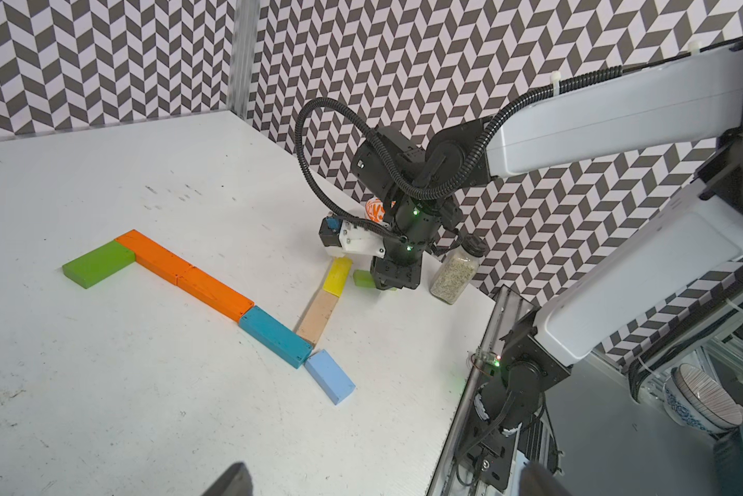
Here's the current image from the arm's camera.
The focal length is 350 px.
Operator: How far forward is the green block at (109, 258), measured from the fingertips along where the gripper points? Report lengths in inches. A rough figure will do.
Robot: 12 in.
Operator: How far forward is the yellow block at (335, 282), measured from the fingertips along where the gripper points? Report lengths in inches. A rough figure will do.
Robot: 16 in.
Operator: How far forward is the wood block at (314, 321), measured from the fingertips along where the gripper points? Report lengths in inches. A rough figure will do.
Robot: 13 in.
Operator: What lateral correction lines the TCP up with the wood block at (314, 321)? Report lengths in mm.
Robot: Left: 73 mm.
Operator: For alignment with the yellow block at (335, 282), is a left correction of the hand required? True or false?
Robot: True.
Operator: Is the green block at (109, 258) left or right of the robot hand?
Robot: Left.
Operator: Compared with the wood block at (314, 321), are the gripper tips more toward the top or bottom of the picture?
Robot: Bottom.
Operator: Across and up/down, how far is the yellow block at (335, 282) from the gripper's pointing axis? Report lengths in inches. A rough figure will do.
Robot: Left: 2 in, down: 6 in.
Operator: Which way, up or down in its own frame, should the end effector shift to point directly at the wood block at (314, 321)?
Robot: Down.
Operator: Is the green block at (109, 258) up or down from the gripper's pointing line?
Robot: Down.
